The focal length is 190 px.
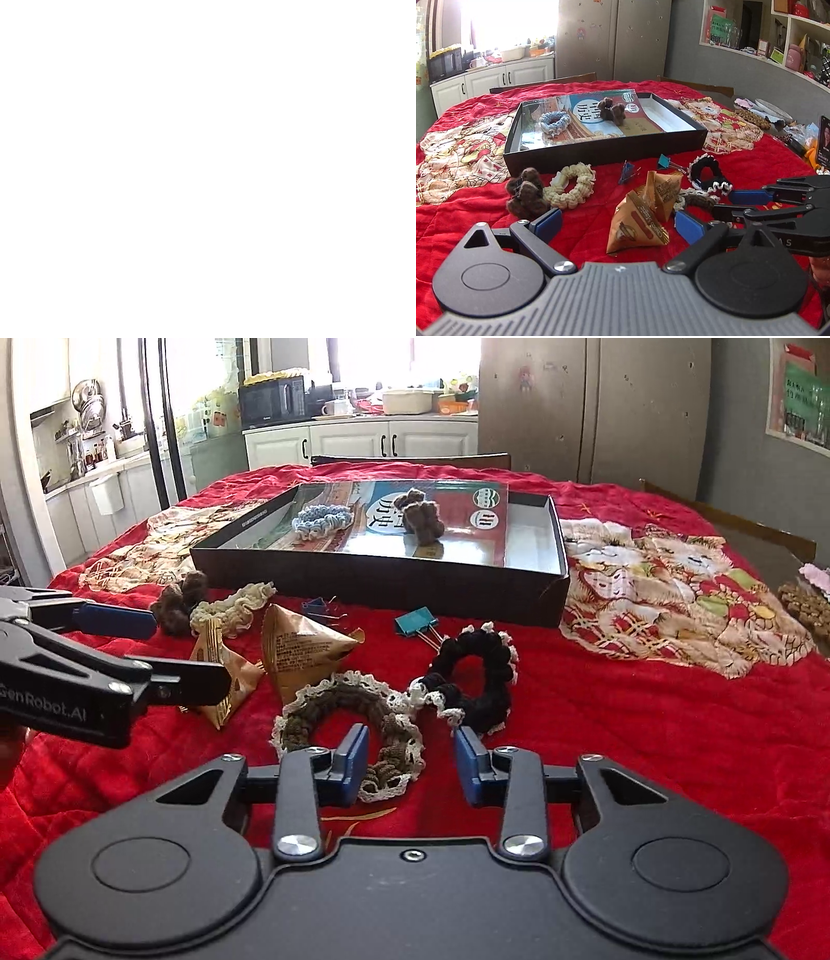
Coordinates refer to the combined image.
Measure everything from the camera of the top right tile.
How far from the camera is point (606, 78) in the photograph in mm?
1405

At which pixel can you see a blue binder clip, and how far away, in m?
[627,171], 0.237 m

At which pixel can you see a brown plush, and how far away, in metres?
[611,109], 0.337 metres

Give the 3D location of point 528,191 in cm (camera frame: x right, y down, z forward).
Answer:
(-9.1, 2.7, 17.2)

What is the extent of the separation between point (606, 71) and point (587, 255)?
146.0cm

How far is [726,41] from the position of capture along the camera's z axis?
3.161ft

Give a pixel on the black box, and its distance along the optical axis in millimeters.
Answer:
(602, 155), 259 millimeters

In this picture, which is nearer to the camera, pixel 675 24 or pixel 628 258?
pixel 628 258

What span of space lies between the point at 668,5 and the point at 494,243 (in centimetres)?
179.0

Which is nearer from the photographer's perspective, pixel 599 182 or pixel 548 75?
pixel 599 182

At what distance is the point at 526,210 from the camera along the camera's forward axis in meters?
0.175

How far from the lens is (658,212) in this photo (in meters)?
0.195

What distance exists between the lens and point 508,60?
1376 millimetres

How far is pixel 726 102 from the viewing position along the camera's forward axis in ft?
2.285

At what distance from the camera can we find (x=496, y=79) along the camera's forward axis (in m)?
1.355

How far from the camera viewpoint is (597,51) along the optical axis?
1255mm

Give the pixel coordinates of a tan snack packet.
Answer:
(639, 225)

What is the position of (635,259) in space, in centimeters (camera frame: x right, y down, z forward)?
(1.3, 8.6, 15.9)

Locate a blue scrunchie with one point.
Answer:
[555,123]

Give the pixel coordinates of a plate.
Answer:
[773, 109]

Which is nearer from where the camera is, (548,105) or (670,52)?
(548,105)

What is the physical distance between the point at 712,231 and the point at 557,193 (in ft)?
0.560

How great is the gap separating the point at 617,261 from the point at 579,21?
1.464 metres
